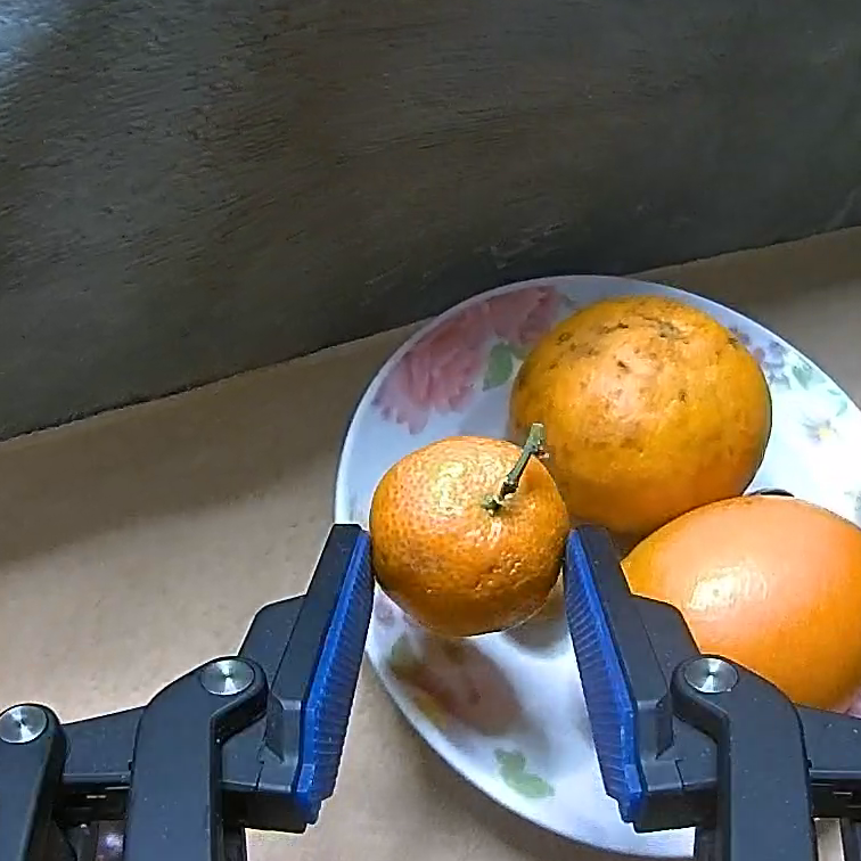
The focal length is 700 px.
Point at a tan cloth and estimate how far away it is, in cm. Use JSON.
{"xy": [156, 575], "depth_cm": 16.8}
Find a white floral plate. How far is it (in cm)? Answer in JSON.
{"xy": [498, 704], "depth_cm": 14.9}
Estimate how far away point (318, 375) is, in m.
0.204
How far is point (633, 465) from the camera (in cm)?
16.1
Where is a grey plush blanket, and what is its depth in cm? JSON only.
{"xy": [99, 41], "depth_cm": 10.5}
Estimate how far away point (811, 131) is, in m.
0.251
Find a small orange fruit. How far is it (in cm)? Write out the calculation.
Location: (467, 519)
Endpoints: (449, 437), (488, 631)
Span in the image = sqrt((488 - 449)**2 + (631 - 437)**2) = 198 px
Actual span ~ 3.5 cm
Depth = focal length * actual span / span in the image = 700 * 3.5 / 198 = 12.4 cm
